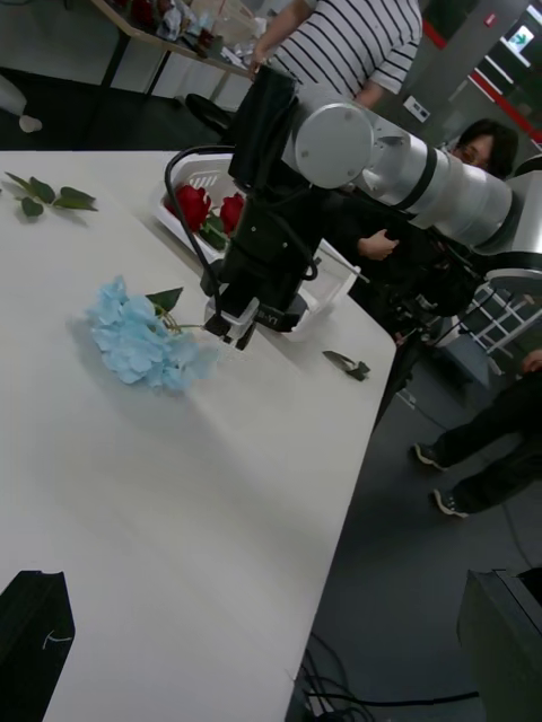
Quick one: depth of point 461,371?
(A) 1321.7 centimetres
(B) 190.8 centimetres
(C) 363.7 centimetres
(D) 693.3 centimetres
C
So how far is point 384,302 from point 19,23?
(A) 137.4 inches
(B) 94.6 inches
B
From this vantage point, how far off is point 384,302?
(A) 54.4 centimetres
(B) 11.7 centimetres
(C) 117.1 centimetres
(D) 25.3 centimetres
C
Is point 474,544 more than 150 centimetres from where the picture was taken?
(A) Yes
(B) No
A
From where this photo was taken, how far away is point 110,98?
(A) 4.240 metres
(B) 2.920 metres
B
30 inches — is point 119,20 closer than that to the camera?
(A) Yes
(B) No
B
